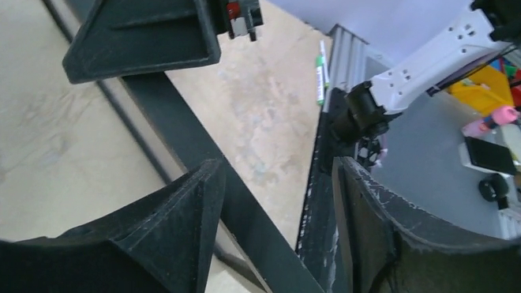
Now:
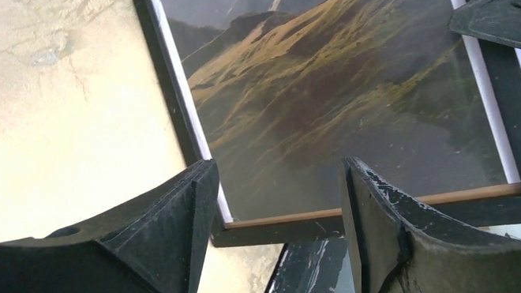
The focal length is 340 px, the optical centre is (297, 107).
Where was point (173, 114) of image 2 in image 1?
[161, 170]
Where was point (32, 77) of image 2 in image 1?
[42, 177]
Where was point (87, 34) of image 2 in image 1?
[76, 131]
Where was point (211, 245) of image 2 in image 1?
[223, 269]
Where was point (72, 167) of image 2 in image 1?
hidden
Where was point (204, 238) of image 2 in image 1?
on the gripper
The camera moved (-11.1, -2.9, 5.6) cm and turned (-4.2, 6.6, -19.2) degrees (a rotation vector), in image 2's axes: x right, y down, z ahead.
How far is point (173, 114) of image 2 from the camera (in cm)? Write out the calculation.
Same point in image 1: (161, 170)
Lens distortion: small
Without the rotation = (161, 170) rotated by (4.2, -6.6, 19.2) degrees = (105, 91)
Shift in x = 105 − 173 = -68 px
Pixels from centre = 105 − 297 = -192 px
Depth = (focal length × move right − pixels from centre × move ahead) / shift = (340 × (-11.1) − (-192) × 5.6) / (-68) = (-3774 − (-1075.2)) / (-68) = -2698.8 / (-68) = 39.7 cm
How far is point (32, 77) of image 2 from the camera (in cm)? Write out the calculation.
Same point in image 1: (42, 177)
Lens distortion: small
Without the rotation = (42, 177) rotated by (4.2, -6.6, 19.2) degrees = (-30, 55)
Shift in x = -30 − 32 = -62 px
Pixels from centre = -30 − 297 = -327 px
Depth = (focal length × move right − pixels from centre × move ahead) / shift = (340 × (-11.1) − (-327) × 5.6) / (-62) = (-3774 − (-1831.2)) / (-62) = -1942.8 / (-62) = 31.3 cm
